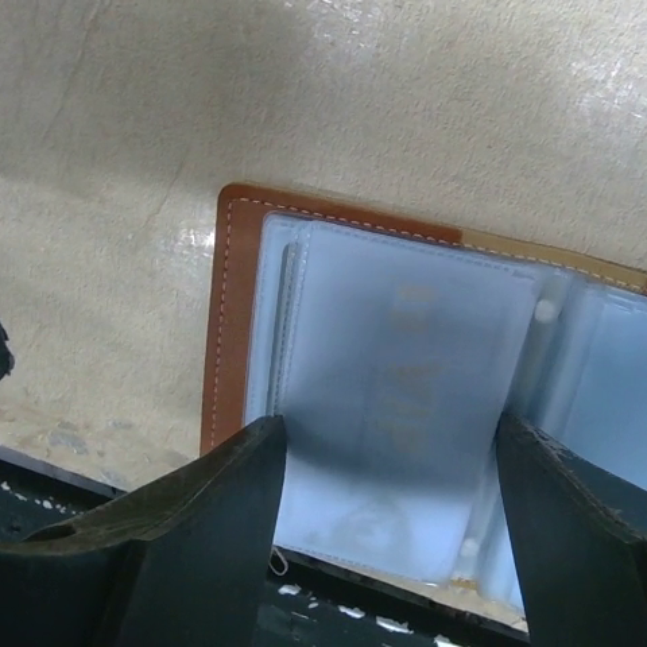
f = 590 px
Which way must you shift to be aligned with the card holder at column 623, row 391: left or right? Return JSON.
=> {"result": "right"}
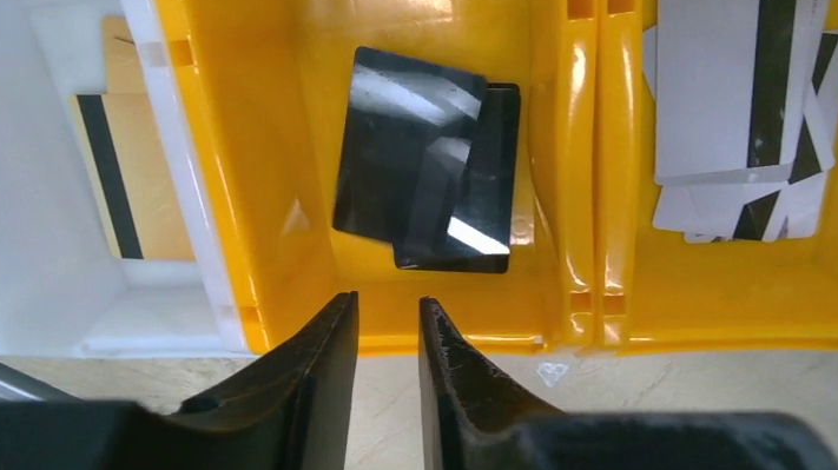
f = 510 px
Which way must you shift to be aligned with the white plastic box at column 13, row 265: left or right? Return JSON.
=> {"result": "left"}
